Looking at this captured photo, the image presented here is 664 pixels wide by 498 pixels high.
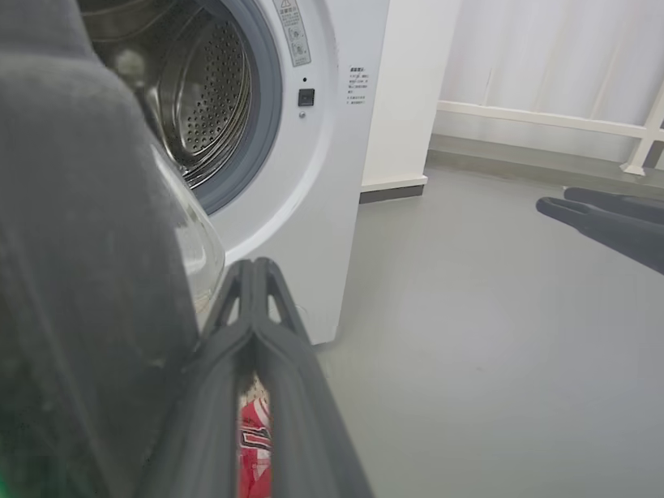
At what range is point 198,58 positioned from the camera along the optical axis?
0.794 m

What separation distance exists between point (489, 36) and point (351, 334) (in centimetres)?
157.4

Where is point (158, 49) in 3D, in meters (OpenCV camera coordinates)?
(-0.345, -0.400, 0.743)

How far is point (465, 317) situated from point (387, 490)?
46.5 centimetres

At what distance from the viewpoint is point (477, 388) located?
0.768 meters

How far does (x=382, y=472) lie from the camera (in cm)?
60.4

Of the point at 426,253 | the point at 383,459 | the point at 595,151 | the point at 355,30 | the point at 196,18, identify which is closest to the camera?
the point at 355,30

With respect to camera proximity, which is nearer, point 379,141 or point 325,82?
point 325,82

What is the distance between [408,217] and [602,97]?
1.076 m

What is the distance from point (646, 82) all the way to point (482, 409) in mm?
1633

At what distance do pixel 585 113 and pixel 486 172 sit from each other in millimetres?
484

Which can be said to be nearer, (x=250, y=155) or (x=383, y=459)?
(x=250, y=155)

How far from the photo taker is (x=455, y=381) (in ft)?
2.542

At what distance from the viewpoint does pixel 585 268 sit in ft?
3.878

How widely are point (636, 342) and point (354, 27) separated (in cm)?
89.4

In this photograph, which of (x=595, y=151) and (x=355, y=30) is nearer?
(x=355, y=30)

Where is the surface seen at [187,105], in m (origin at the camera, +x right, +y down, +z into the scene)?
(-0.311, -0.312, 0.819)

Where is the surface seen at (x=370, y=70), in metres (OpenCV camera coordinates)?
(0.049, -0.235, 0.530)

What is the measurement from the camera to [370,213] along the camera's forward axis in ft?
4.423

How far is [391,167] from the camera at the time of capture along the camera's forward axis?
1.396 meters

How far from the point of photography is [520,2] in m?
1.688

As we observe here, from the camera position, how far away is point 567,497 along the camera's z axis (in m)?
0.609

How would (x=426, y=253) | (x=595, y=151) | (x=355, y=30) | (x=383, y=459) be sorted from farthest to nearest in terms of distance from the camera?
(x=595, y=151) → (x=426, y=253) → (x=383, y=459) → (x=355, y=30)
